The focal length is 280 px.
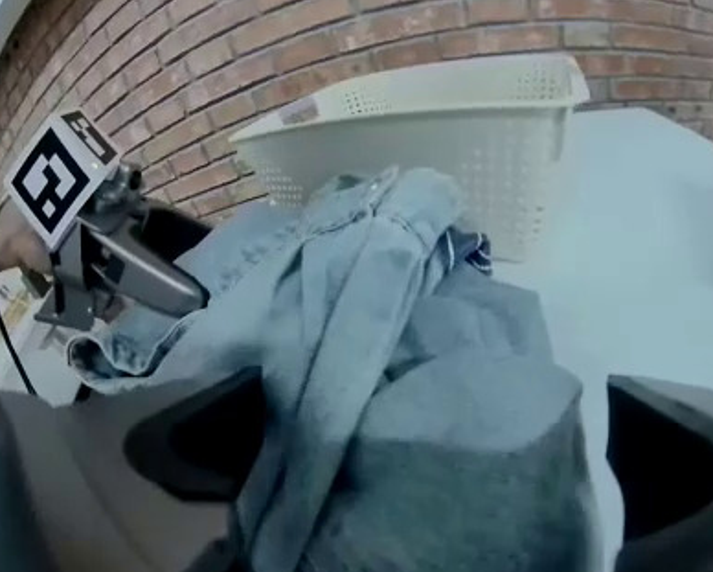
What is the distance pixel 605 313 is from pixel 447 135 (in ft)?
0.554

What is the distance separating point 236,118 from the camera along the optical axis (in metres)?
0.518

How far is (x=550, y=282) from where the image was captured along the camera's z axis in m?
0.184

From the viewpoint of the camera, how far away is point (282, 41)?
39.8 cm

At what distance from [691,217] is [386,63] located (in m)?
0.516

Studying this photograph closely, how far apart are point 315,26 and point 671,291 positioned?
2.012 feet

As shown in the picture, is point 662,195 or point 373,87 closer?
point 662,195

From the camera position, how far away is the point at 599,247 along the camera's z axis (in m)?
0.180

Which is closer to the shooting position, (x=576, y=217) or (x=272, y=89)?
(x=576, y=217)

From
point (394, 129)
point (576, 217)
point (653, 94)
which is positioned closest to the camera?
point (394, 129)

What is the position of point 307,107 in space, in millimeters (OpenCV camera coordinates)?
(-83, -254, 364)

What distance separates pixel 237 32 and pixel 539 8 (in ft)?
1.802

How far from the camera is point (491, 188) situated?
163 millimetres

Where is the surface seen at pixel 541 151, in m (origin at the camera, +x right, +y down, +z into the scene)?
(0.104, -0.077, 0.124)

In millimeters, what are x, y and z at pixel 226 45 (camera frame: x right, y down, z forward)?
(-274, -429, 408)

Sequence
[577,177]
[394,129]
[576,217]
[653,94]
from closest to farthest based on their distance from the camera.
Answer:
[394,129] < [576,217] < [577,177] < [653,94]

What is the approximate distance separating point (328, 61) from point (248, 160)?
0.291 m

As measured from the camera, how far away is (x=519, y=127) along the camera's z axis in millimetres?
120

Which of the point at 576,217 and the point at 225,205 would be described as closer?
the point at 576,217

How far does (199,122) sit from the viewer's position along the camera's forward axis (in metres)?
0.529

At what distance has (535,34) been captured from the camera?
0.300 metres

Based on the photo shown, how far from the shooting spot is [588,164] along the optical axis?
258 millimetres

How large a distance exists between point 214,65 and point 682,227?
30.15 inches
